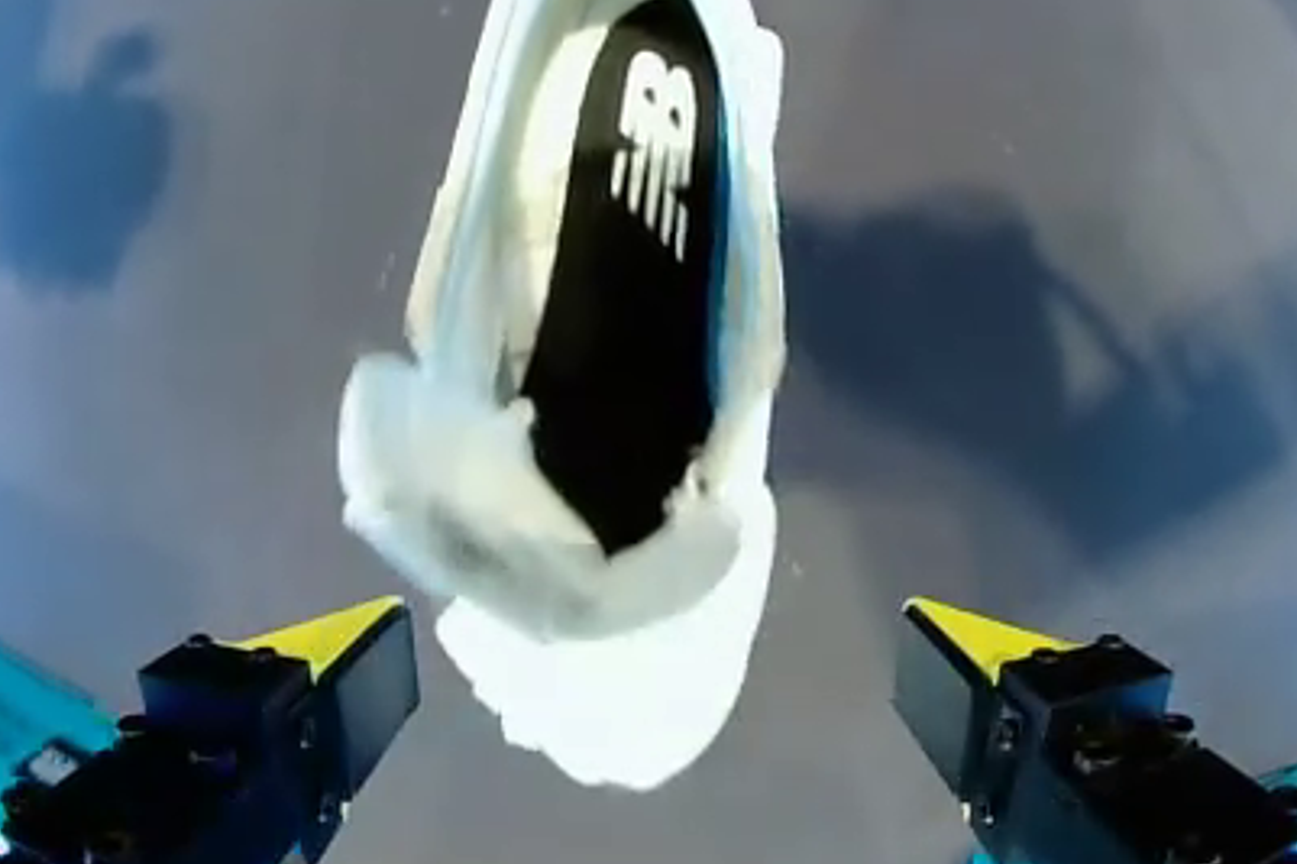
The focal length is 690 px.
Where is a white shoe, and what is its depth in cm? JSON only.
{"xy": [580, 237], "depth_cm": 19.7}
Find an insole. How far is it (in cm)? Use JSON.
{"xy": [651, 118], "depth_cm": 19.2}
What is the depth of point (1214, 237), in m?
0.226
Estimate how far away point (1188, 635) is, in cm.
24.2
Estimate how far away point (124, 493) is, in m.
0.269
